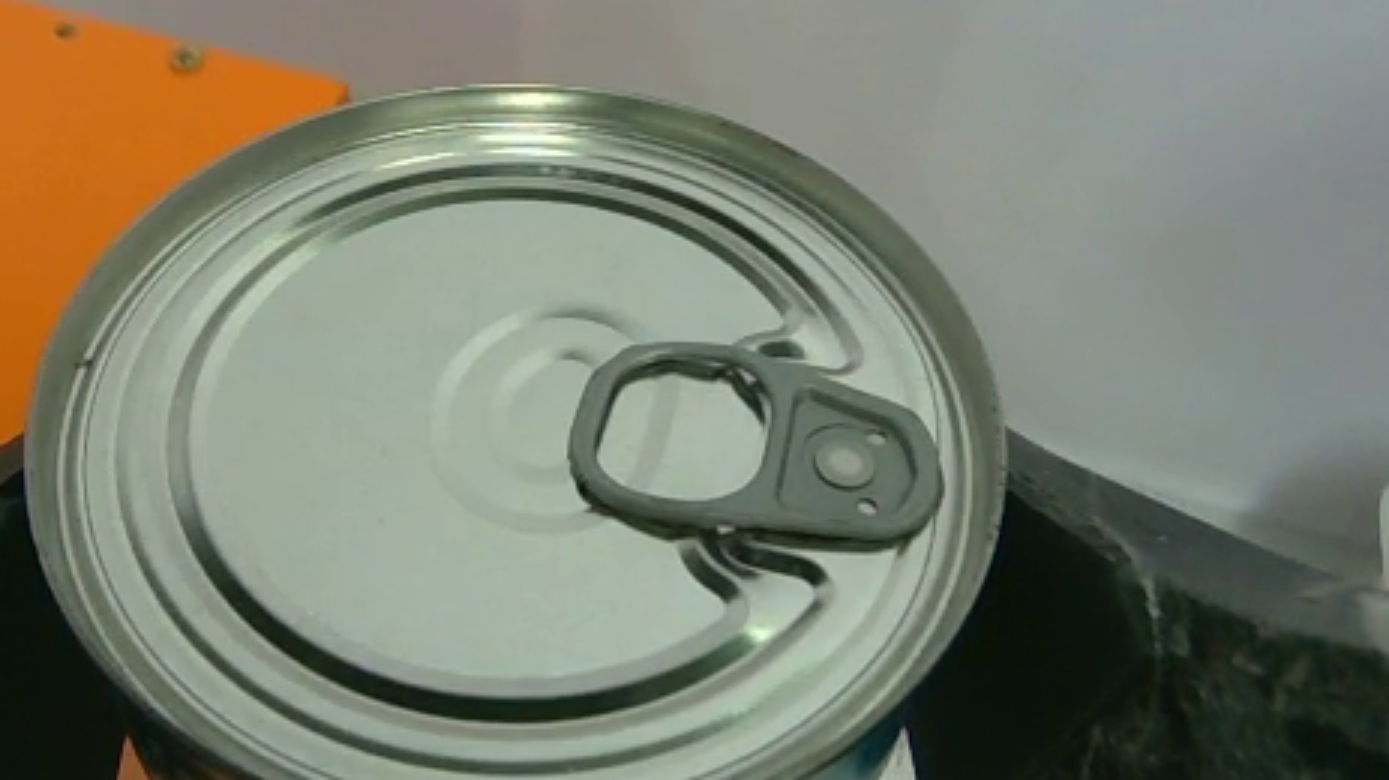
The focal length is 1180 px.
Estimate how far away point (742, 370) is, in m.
0.102
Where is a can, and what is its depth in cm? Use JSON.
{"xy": [511, 454], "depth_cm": 9.7}
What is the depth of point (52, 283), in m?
0.230
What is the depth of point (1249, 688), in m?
0.066
